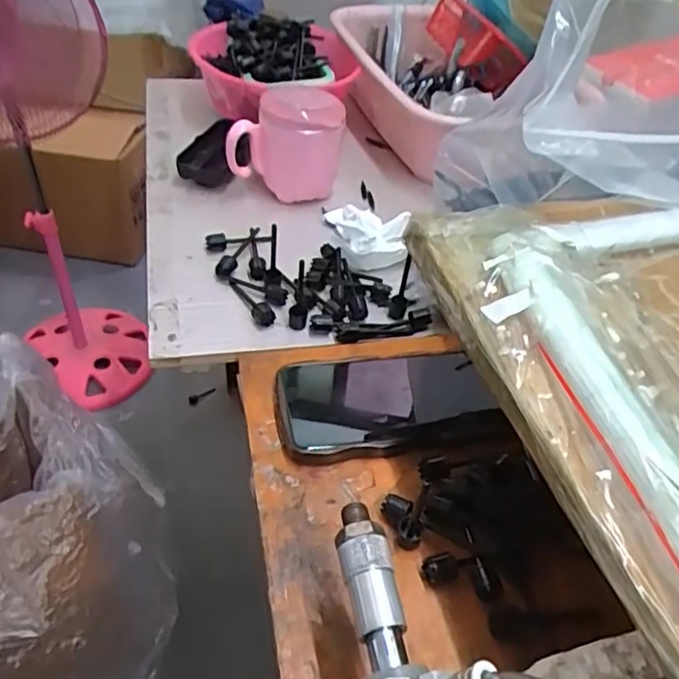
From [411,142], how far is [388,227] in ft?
0.517

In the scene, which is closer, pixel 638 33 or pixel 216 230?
pixel 216 230

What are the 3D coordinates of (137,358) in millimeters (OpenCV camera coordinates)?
(-448, 42, 1375)

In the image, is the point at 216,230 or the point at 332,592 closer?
the point at 332,592

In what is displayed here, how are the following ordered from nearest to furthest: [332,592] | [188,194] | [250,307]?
1. [332,592]
2. [250,307]
3. [188,194]

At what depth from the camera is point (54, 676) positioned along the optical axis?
0.633 metres

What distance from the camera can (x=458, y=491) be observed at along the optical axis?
0.379m

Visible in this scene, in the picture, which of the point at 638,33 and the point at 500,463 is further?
the point at 638,33

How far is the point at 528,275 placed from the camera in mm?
317

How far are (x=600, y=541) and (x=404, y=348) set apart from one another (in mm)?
260

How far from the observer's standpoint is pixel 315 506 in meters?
0.381

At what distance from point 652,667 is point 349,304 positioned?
31.4 cm

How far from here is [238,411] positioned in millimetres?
1314

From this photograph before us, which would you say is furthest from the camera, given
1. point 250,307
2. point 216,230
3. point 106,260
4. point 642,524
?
point 106,260

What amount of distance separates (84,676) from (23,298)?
1149 mm

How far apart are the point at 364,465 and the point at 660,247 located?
8.69 inches

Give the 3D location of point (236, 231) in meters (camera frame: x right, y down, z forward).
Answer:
(-0.092, -0.097, 0.556)

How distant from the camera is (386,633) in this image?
260 mm

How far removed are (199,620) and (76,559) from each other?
50.3 cm

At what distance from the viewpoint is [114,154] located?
4.812 feet

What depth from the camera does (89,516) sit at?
631mm

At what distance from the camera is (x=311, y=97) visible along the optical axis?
23.53 inches

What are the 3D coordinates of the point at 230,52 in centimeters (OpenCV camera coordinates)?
(-11.9, -31.4, 67.8)
